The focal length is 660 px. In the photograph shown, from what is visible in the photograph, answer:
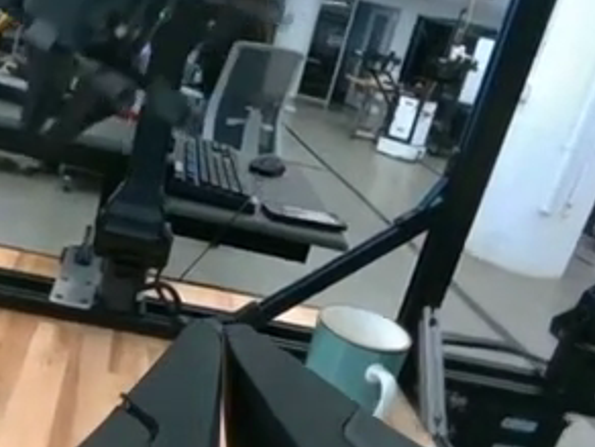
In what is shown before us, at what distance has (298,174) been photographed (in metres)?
1.612

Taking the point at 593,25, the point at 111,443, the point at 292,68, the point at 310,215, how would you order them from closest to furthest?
the point at 111,443
the point at 310,215
the point at 292,68
the point at 593,25

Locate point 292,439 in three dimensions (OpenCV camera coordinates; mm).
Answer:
(-1, 22, 68)

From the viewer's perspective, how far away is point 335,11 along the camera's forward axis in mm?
5500

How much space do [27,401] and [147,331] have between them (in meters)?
0.218

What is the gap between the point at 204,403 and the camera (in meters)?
0.075

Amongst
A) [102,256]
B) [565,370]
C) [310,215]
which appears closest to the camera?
[102,256]

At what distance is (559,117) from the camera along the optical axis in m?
4.528

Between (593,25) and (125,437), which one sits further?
(593,25)

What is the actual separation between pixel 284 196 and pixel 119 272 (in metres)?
0.615

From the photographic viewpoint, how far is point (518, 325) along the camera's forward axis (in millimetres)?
3920

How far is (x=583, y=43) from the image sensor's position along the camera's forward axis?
173.15 inches

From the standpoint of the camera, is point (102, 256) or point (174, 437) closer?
point (174, 437)

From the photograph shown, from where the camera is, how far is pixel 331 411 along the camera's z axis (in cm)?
7.5

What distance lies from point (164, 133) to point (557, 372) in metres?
0.632

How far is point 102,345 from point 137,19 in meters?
0.427

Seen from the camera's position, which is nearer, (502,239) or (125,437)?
(125,437)

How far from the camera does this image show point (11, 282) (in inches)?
31.35

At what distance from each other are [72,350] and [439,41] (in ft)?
17.394

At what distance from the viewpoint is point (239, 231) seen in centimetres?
116.4

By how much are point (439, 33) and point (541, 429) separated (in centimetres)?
501.4

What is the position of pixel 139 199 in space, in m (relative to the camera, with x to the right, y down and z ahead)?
(-0.184, -0.029, 0.749)

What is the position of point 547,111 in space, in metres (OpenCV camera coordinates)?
(1.526, -0.704, 4.563)
